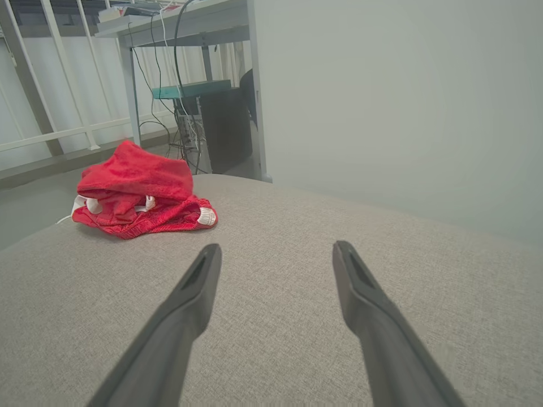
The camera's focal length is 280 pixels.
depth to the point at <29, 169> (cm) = 214.2
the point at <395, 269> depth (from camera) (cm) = 28.3
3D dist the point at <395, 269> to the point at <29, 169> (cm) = 274.6
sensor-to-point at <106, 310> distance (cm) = 27.2
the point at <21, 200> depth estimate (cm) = 189.6
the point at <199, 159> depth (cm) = 165.5
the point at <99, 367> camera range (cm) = 21.9
